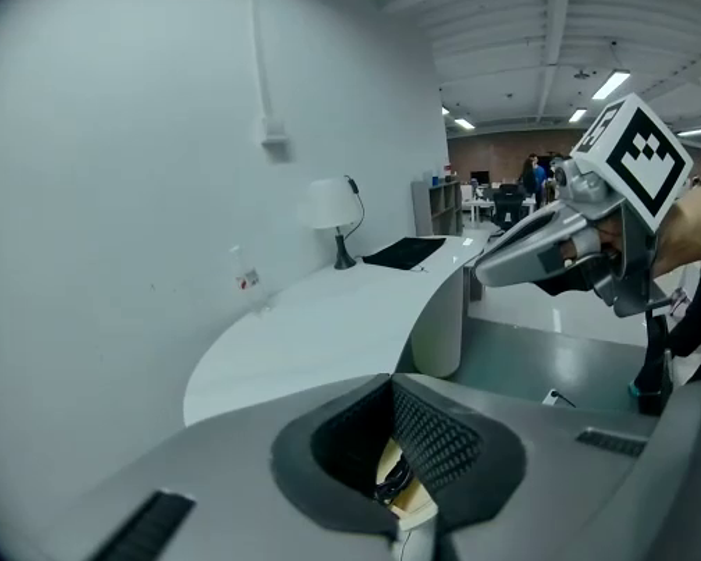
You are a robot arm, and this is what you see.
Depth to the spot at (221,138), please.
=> Roughly 56.9 centimeters
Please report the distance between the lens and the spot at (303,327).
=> Roughly 58.1 centimeters
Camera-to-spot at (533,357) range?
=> Roughly 94.2 centimeters
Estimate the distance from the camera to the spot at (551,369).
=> Roughly 82.3 centimeters
